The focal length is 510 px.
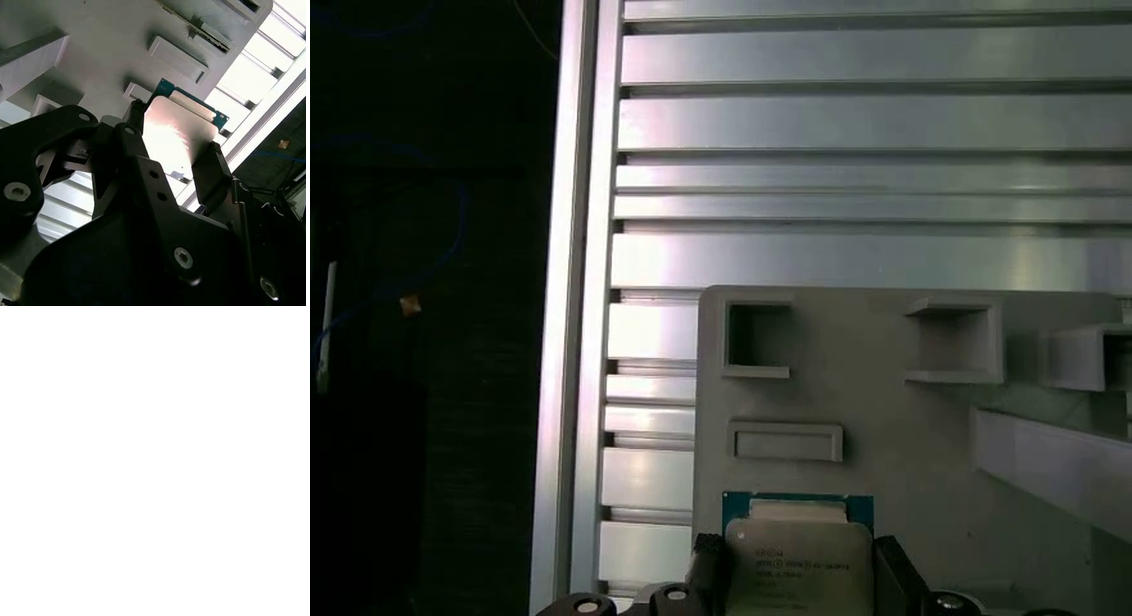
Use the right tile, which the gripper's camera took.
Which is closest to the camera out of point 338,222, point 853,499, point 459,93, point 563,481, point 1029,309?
point 853,499

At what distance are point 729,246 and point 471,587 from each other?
1196mm

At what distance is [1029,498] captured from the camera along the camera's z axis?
0.828ft

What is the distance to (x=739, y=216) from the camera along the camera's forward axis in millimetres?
283

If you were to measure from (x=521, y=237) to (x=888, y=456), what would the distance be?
1.093 m

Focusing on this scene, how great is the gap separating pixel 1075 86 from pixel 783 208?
17.2 centimetres

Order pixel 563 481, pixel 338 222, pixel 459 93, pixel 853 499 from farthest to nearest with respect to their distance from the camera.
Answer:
pixel 459 93 > pixel 338 222 > pixel 563 481 > pixel 853 499

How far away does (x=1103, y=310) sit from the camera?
0.258m

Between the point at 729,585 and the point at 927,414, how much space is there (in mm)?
170

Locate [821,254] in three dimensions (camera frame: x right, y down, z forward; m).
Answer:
(0.054, -0.032, 0.276)

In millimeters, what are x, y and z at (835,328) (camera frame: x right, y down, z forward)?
(60, 7, 267)

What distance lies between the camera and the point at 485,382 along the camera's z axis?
1150 mm

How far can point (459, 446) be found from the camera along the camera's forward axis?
1.142 meters

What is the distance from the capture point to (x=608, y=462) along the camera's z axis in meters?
0.278

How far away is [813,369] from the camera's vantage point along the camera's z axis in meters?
0.266

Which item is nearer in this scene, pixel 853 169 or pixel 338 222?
pixel 853 169

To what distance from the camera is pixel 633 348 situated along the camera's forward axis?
0.926 feet

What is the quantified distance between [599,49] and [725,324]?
18.7 cm

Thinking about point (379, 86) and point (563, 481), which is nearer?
point (563, 481)

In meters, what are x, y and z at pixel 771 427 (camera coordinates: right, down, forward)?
(0.025, 0.057, 0.256)

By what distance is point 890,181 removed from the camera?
10.90 inches

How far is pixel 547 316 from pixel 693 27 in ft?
0.618

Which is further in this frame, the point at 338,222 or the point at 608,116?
the point at 338,222
